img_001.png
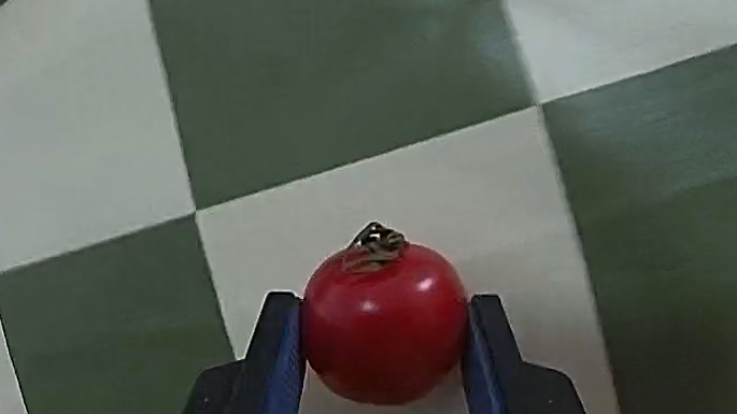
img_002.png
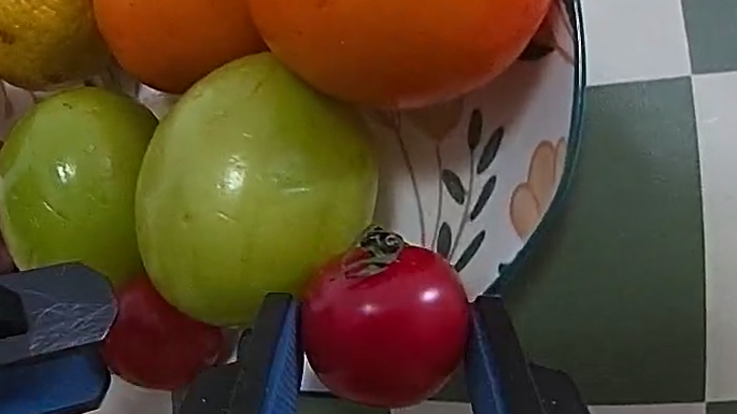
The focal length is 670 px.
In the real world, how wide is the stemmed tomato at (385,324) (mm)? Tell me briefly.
The stemmed tomato at (385,324) is approximately 31 millimeters in width.
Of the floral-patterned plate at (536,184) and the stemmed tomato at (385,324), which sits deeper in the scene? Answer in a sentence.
Of the pair the floral-patterned plate at (536,184) and the stemmed tomato at (385,324), the one farther out is the floral-patterned plate.
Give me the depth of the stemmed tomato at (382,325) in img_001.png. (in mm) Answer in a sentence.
The stemmed tomato at (382,325) in img_001.png sits 106 millimeters from the camera.
